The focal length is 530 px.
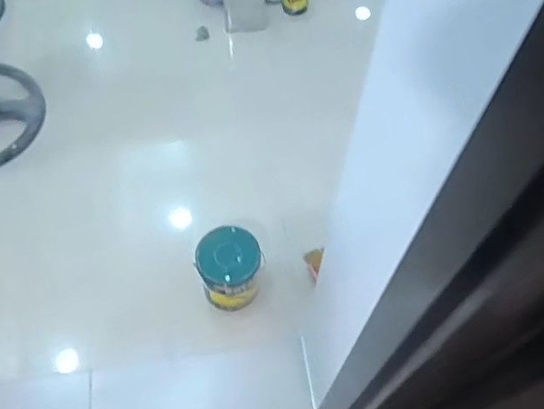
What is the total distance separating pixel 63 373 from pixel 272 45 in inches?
62.36

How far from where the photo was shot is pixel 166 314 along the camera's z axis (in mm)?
1533

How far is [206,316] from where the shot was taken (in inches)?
59.51

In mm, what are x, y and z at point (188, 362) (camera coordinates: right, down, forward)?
(-226, 429, 1431)

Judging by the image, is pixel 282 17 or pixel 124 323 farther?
pixel 282 17

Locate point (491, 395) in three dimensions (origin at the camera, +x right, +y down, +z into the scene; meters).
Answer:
(0.494, 0.429, 1.172)

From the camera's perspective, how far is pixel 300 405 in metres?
1.39

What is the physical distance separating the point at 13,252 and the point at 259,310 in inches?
29.56

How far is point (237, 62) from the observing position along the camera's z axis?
2.48m

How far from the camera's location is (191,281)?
62.54 inches

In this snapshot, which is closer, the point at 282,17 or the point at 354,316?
the point at 354,316

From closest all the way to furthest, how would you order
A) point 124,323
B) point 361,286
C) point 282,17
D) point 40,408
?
point 361,286 < point 40,408 < point 124,323 < point 282,17

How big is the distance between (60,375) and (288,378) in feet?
2.02

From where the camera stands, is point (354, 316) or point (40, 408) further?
point (40, 408)

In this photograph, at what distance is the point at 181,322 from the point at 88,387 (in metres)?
0.29

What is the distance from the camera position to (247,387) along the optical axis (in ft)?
4.61

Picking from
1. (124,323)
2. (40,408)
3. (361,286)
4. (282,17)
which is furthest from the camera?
(282,17)

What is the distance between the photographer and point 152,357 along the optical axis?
144.3cm

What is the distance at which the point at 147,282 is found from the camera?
1.59m

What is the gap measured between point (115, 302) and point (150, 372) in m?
0.25

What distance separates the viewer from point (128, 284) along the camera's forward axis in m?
1.59

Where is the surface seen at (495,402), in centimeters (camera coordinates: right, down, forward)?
(50.0, 44.3, 116.8)

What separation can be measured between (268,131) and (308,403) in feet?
5.19
